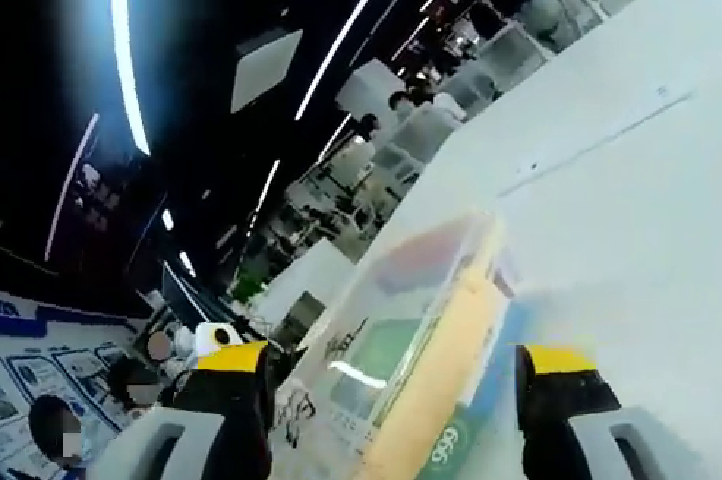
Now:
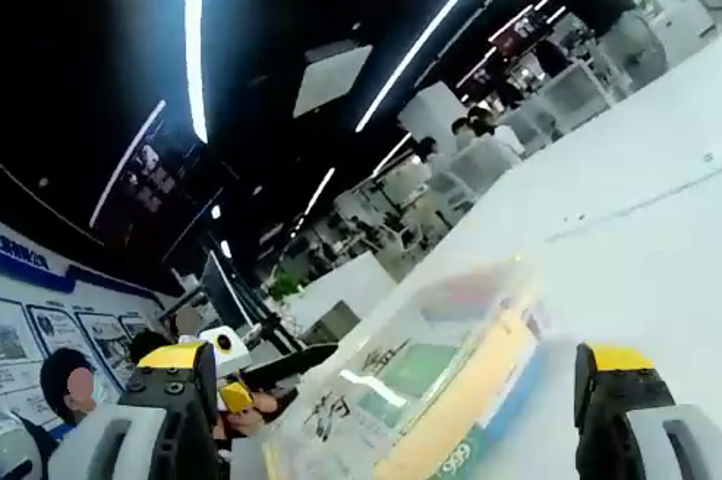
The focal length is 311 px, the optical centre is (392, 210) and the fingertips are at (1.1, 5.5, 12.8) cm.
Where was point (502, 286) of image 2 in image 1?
[459, 243]
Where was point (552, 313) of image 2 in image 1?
[521, 265]
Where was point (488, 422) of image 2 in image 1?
[472, 398]
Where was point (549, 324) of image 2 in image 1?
[520, 277]
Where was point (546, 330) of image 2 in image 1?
[518, 284]
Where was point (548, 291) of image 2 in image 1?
[509, 241]
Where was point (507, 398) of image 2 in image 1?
[488, 368]
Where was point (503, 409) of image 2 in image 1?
[485, 380]
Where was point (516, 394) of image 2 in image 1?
[497, 361]
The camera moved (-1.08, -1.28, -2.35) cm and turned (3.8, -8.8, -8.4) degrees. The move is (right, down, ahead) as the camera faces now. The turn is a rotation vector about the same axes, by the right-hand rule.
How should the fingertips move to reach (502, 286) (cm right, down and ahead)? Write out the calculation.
In image 1: (459, 243)
Lens distortion: small
Without the rotation = (459, 243) rotated by (-3.8, 8.8, 8.4) degrees = (504, 280)
Disparity in y = 280 - 286 = -6 px, too small to triangulate
Depth by eye ~ 23.6 cm
Right of the camera ~ 8.9 cm
Down from the camera ~ 6.2 cm
From the fingertips = (right, down, depth) - fingertips = (8.9, 6.2, 23.6) - (1.1, 5.5, 12.8) = (7.8, 0.7, 10.8) cm
If I closed now, would that point be between the fingertips? no
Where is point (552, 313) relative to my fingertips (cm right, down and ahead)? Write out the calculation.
In image 1: (521, 265)
Lens distortion: too large to triangulate
Depth by eye ~ 26.2 cm
Right of the camera ~ 15.6 cm
Down from the camera ~ 10.1 cm
From the fingertips = (right, down, depth) - fingertips = (15.6, 10.1, 26.2) - (1.1, 5.5, 12.8) = (14.5, 4.6, 13.4) cm
If I closed now, would that point be between the fingertips? no
